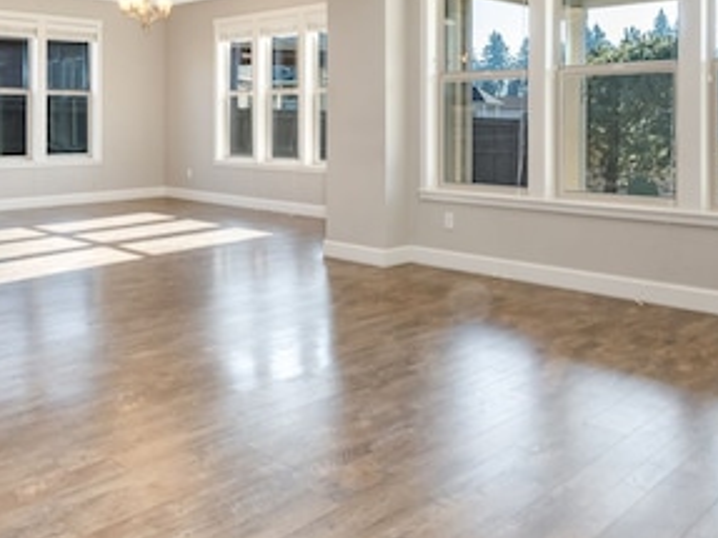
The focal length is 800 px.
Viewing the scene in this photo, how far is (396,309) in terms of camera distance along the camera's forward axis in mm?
4994

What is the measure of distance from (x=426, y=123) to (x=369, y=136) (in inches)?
18.3

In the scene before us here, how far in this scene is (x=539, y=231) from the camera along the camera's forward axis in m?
5.71

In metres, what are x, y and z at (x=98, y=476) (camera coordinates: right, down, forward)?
(-0.86, 0.66, 2.69)

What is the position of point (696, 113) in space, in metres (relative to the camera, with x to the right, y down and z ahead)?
(2.06, -0.97, 4.91)

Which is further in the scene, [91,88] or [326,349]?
[91,88]

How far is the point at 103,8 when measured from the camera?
1008cm

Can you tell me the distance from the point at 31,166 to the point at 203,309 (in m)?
5.97

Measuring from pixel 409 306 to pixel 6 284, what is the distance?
2843 mm

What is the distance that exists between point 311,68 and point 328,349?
5.82 meters

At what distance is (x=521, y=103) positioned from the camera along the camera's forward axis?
5.75 metres

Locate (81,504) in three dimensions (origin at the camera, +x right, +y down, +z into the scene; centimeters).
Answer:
(-85, 70, 251)

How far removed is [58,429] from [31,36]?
314 inches

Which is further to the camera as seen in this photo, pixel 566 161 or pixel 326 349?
pixel 566 161

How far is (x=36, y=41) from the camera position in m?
9.58

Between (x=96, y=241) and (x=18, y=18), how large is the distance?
3874 millimetres

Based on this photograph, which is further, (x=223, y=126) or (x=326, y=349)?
(x=223, y=126)

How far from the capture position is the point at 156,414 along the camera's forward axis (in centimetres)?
324

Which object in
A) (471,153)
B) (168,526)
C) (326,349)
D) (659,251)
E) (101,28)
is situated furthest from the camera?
(101,28)

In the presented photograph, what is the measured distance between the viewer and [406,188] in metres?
6.41

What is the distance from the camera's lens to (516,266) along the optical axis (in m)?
5.86

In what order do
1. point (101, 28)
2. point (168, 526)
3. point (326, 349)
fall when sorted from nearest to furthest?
point (168, 526) < point (326, 349) < point (101, 28)

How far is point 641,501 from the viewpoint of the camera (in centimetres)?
264
